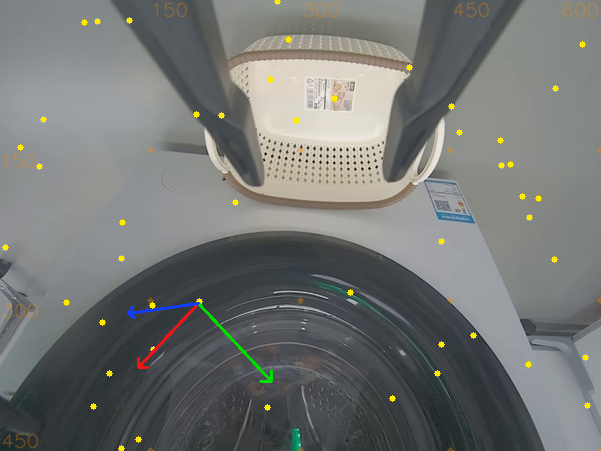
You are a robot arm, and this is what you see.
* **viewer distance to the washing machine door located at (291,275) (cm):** 34.8
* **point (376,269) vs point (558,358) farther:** point (558,358)
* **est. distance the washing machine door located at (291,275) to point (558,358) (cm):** 106.2
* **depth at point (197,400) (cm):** 30.9
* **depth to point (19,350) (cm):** 29.4
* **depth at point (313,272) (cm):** 35.0
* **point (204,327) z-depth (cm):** 32.4
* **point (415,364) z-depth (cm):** 30.5
